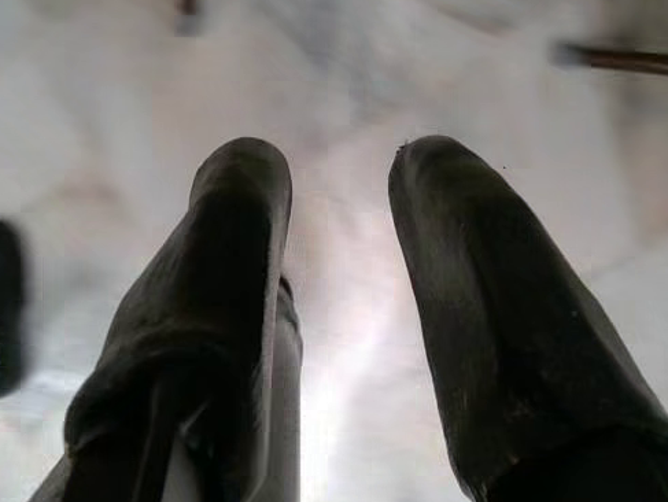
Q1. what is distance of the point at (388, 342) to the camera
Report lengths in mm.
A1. 678 mm

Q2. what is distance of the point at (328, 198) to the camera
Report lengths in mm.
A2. 650 mm

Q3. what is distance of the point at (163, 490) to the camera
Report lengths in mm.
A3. 84 mm

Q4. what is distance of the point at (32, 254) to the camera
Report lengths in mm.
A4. 613 mm

